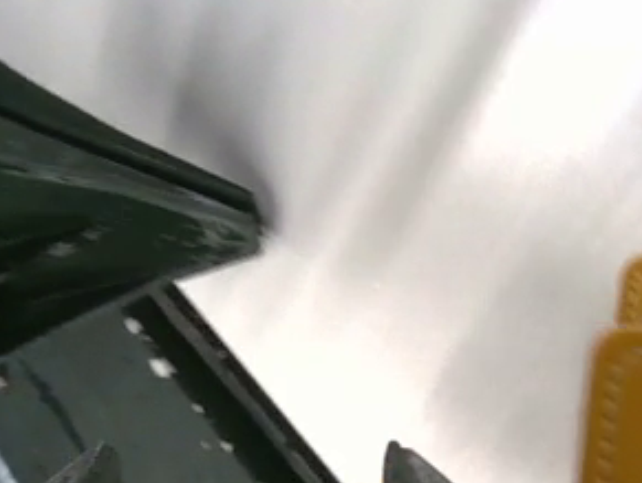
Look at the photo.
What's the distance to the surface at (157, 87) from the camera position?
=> It's about 263 mm away.
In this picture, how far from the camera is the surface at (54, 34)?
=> About 300 mm.
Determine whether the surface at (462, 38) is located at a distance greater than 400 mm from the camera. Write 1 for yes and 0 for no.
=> 0
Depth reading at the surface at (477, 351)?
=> Roughly 192 mm.
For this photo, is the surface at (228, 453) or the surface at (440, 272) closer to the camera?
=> Pretty sure it's the surface at (440, 272).
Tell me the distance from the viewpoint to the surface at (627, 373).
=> I'd estimate 117 mm.
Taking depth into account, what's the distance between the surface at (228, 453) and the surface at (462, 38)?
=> roughly 137 mm
